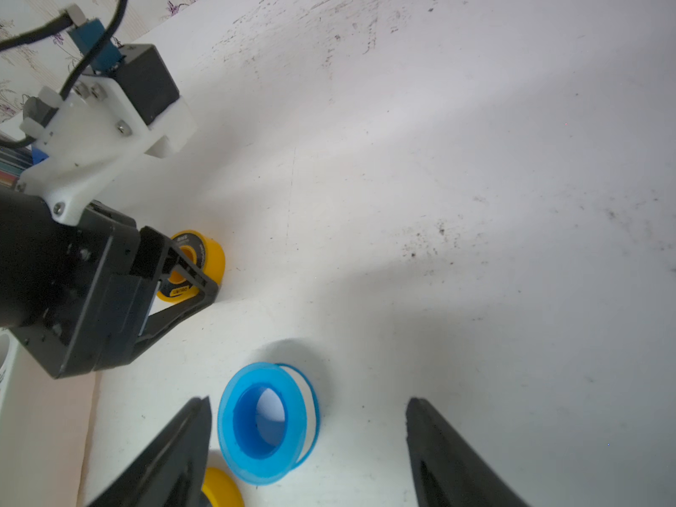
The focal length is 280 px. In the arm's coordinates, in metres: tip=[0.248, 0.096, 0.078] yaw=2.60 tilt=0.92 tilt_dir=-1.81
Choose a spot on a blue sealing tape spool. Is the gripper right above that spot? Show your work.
Blue sealing tape spool: pixel (261, 458)
Spot straight below the gripper: (353, 401)
Error right in the image ≈ -0.045 m
Error up in the image ≈ -0.025 m
Image right, in the arm's axes = (cos(yaw), sin(yaw)) = (cos(2.60), sin(2.60)) = (-0.857, 0.516)
Image up, in the arm's axes = (-sin(yaw), cos(yaw)) = (-0.516, -0.857)
Move = error right × image right + error up × image up = -0.045 × (-0.857, 0.516) + (-0.025) × (-0.516, -0.857) = (0.051, -0.002) m
Goal = tip + move = (0.248, 0.096) + (0.051, -0.002) = (0.299, 0.094) m
Distance to move = √(0.051² + (-0.002)²) = 0.051 m
Lined up (within 0.02 m)? 0.051 ≥ 0.02, so no
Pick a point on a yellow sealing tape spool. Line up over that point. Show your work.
Yellow sealing tape spool: pixel (199, 247)
Spot straight below the gripper: (353, 401)
Error right in the image ≈ -0.106 m
Error up in the image ≈ 0.096 m
Image right, in the arm's axes = (cos(yaw), sin(yaw)) = (cos(2.60), sin(2.60)) = (-0.857, 0.516)
Image up, in the arm's axes = (-sin(yaw), cos(yaw)) = (-0.516, -0.857)
Move = error right × image right + error up × image up = -0.106 × (-0.857, 0.516) + 0.096 × (-0.516, -0.857) = (0.041, -0.137) m
Goal = tip + move = (0.248, 0.096) + (0.041, -0.137) = (0.289, -0.041) m
Distance to move = √(0.041² + (-0.137)²) = 0.143 m
Lined up already (within 0.02 m)? 0.143 ≥ 0.02, so no
